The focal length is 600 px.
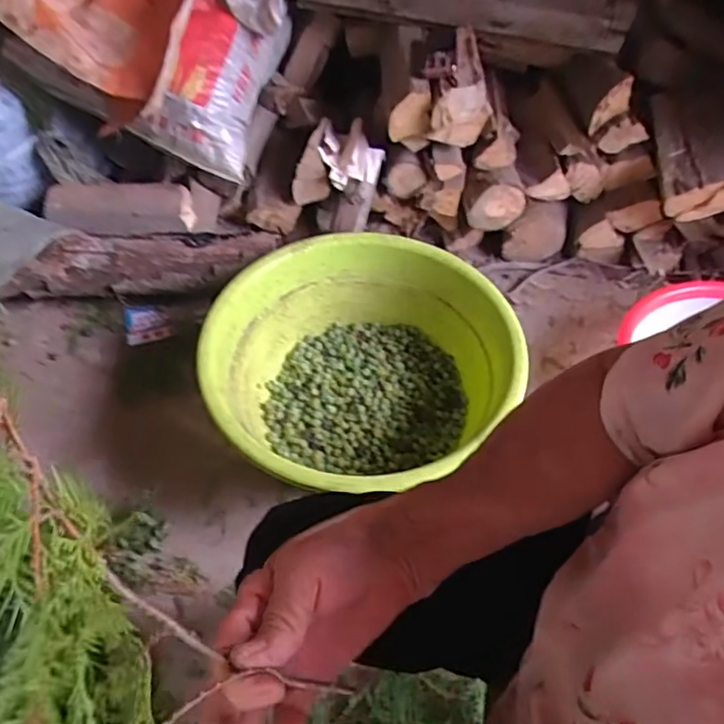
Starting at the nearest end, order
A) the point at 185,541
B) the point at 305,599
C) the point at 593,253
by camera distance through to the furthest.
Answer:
the point at 305,599 → the point at 185,541 → the point at 593,253

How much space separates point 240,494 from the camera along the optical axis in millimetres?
899

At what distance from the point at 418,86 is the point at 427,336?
1.308 feet

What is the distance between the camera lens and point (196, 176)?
3.786 feet

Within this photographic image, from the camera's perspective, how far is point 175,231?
108.6cm

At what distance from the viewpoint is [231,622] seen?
294mm

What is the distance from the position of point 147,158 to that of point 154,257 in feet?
1.041

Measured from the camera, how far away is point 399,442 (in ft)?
3.045

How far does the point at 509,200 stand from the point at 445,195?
0.115m

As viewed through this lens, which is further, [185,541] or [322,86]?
[322,86]

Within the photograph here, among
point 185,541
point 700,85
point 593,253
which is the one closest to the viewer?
point 185,541

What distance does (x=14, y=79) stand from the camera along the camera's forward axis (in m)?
1.060

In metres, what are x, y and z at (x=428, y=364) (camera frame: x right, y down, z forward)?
(0.111, 0.004, 1.002)

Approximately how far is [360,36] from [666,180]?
58.4 centimetres

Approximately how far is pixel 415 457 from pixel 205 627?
1.255 feet

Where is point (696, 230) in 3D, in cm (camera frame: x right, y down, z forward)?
(56.2, -22.1, 100.0)

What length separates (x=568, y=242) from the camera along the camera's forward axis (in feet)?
3.659

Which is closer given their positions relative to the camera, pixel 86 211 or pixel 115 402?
pixel 115 402

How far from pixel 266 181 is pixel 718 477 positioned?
100.6 centimetres

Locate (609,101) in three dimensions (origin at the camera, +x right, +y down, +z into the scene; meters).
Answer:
(0.383, -0.405, 0.924)

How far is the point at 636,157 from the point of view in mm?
999

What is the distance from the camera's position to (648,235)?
1.086m
